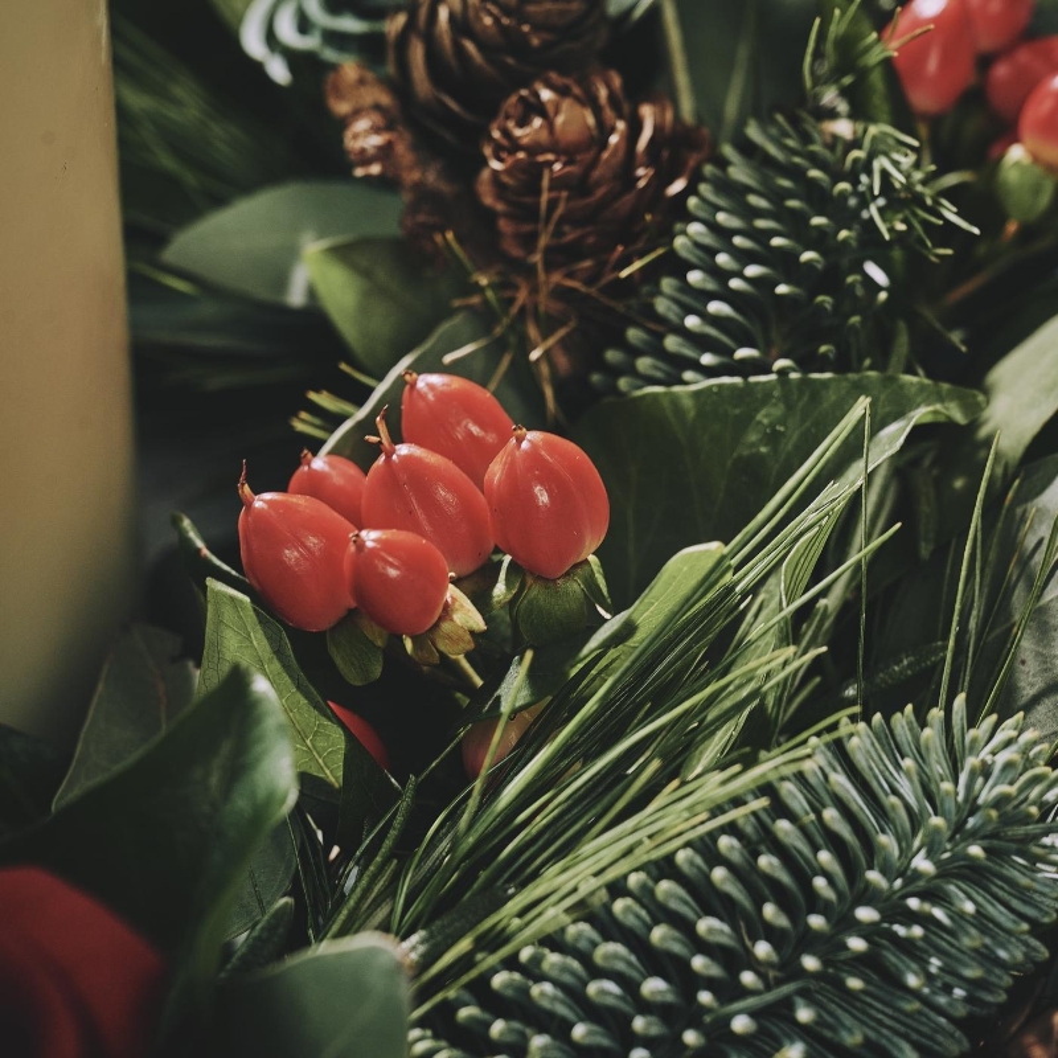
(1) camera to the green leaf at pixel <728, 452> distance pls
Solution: About 18.1 centimetres
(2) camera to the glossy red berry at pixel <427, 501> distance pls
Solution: About 15.9 centimetres
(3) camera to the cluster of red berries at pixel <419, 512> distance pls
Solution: About 15.9 centimetres
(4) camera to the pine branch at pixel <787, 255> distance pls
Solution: About 19.0 centimetres
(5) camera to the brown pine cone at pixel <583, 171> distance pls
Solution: About 19.1 centimetres
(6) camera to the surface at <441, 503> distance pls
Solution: About 15.9 centimetres
